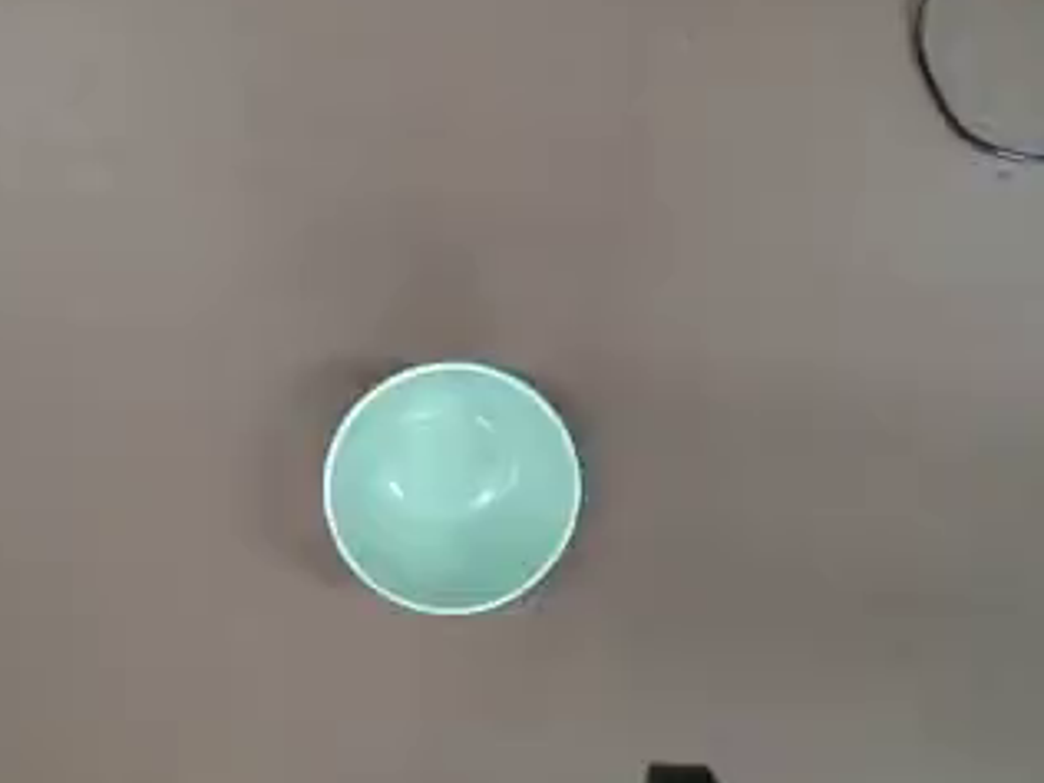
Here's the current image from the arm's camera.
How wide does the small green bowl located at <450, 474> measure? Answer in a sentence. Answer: My estimate is 0.122 m.
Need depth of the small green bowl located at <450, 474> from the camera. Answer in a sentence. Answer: I'd estimate 0.642 m.
